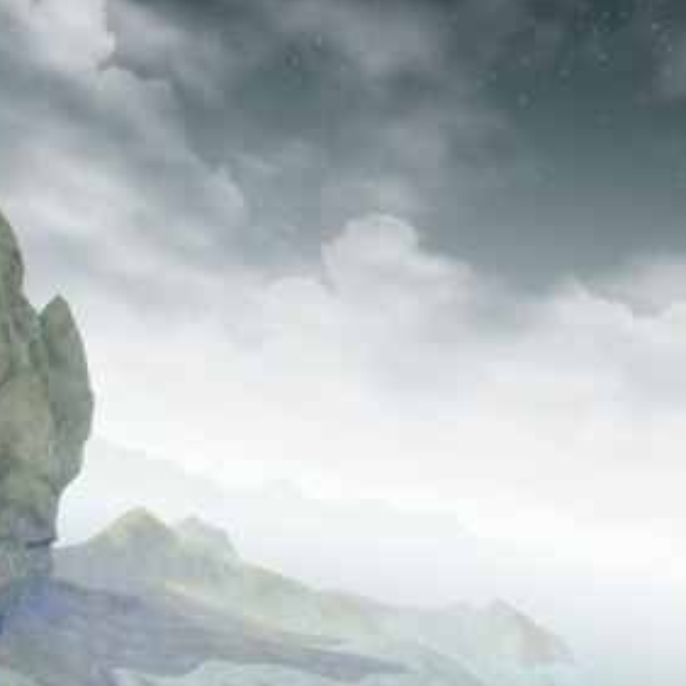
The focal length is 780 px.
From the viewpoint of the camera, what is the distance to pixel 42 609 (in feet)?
166

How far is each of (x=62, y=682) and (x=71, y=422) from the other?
27398 mm

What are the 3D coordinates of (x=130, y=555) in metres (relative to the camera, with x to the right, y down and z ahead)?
(-20.70, 21.12, 73.45)

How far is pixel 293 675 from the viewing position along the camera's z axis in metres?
51.2

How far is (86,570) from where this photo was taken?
231ft

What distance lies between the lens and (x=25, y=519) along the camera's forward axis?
51.4 meters

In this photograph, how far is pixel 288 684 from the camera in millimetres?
49429

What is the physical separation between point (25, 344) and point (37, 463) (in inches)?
401

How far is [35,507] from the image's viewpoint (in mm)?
52217

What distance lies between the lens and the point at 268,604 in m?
75.1

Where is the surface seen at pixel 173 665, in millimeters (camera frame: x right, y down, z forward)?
(-11370, 21776, 49142)

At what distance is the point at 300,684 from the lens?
4993 cm

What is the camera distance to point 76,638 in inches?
1895

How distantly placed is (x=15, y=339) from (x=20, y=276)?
26.2ft

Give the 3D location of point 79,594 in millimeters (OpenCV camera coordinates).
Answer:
(-20530, 19857, 58187)
